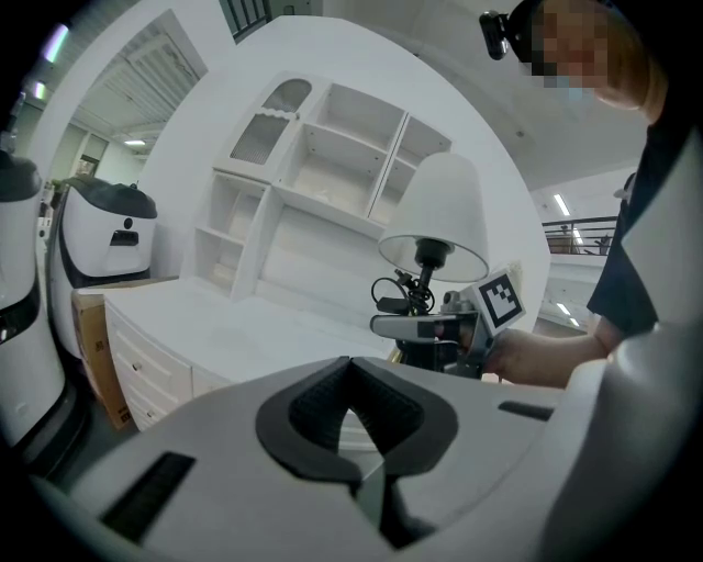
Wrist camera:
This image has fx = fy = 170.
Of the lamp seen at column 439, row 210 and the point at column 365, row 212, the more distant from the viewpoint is the point at column 365, row 212.
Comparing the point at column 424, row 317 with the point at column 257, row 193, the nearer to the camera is the point at column 424, row 317.
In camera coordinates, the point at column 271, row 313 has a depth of 0.692 m.
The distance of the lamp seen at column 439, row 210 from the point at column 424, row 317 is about 0.126 m.
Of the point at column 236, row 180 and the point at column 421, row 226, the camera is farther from the point at column 236, row 180.
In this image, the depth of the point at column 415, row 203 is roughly 0.189 m.
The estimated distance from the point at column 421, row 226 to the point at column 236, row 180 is 0.765 m.
